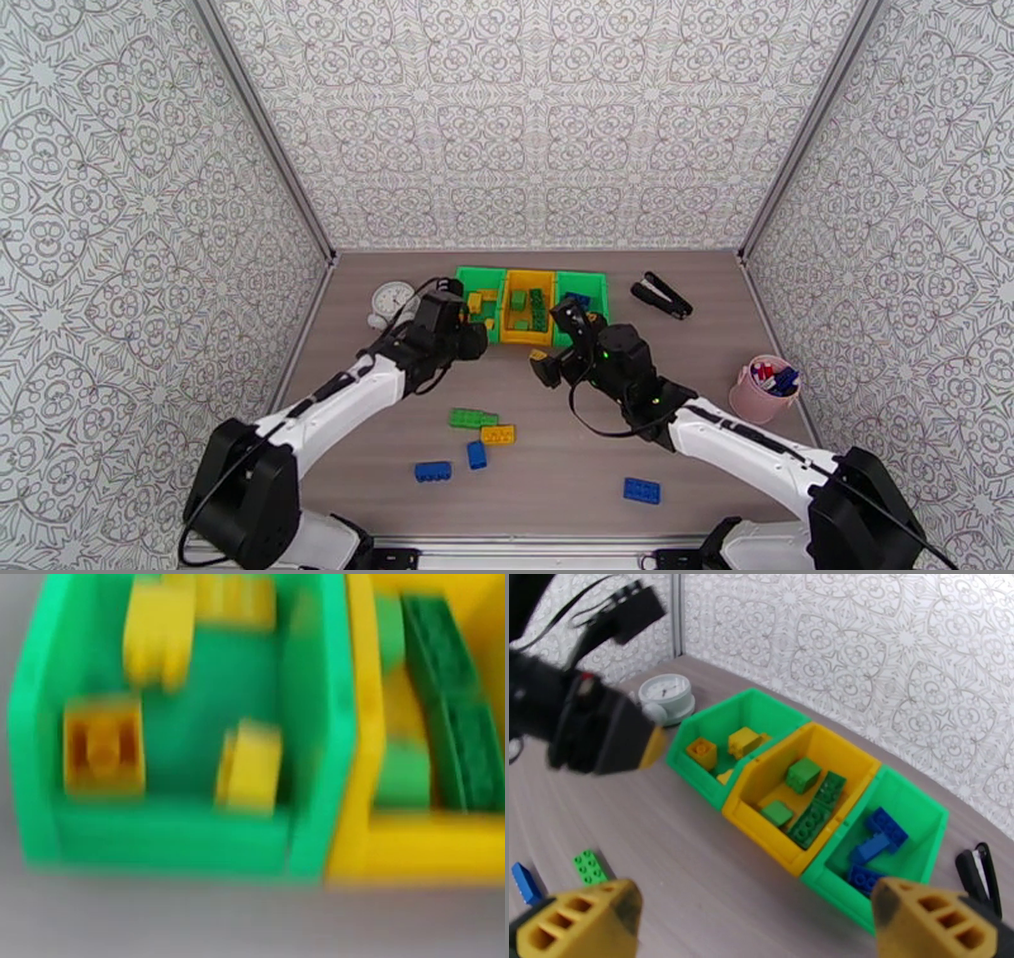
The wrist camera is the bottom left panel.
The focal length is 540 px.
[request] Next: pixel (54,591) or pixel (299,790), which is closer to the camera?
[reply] pixel (54,591)
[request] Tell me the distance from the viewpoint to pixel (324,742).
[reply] 186 millimeters
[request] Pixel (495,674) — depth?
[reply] 283 millimeters
